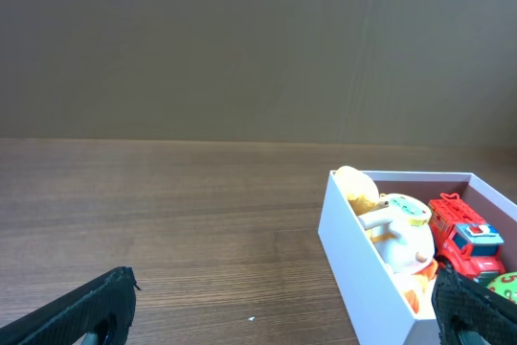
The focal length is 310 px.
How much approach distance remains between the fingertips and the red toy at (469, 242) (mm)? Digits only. 175
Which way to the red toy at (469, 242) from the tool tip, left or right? right
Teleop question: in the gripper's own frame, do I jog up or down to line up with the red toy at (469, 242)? down
